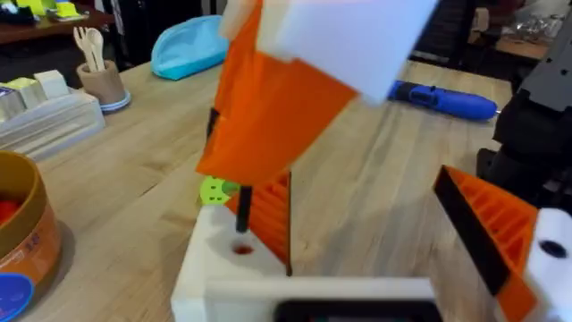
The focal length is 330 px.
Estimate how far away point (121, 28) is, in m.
2.534
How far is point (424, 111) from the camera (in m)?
0.642
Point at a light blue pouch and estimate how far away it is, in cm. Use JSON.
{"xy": [189, 48], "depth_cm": 68.8}
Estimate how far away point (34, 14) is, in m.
1.292
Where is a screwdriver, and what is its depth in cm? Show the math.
Location: (466, 105)
Edges: (441, 111), (445, 90)
Apparent size = √((445 - 441)² + (111 - 90)²) = 21 px
Actual size ≈ 4.0 cm
Distance = focal length · actual size / apparent size = 330 · 4.0 / 21 = 62.9 cm
